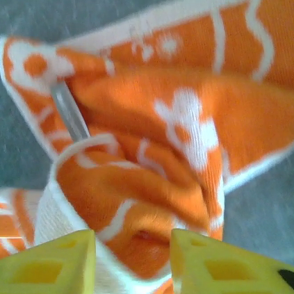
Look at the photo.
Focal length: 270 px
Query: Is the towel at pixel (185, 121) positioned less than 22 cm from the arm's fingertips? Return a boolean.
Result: True
